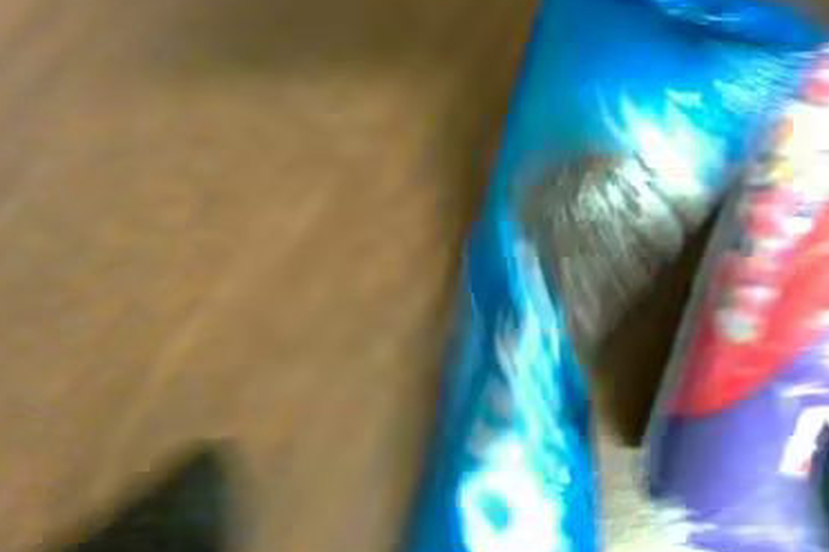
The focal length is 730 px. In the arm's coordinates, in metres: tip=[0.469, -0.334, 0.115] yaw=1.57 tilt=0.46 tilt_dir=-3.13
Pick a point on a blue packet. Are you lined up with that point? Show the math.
Blue packet: pixel (669, 59)
Going straight down, the gripper lands at: (504, 359)
Gap right in the picture: about 0.041 m
Gap up in the picture: about 0.081 m
Picture right, in the arm's axes = (cos(yaw), sin(yaw)) = (cos(1.57), sin(1.57)) = (0.001, 1.000)
Picture up, in the arm's axes = (-sin(yaw), cos(yaw)) = (-1.000, 0.001)
Move = gap right * picture right + gap up * picture up = 0.041 * (0.001, 1.000) + 0.081 * (-1.000, 0.001) = (-0.081, 0.041) m
New position = tip + move = (0.469, -0.334) + (-0.081, 0.041) = (0.388, -0.293) m
Length of the move = sqrt((-0.081)^2 + 0.041^2) = 0.091 m
Lined up (within 0.02 m)? 0.091 >= 0.02, so no
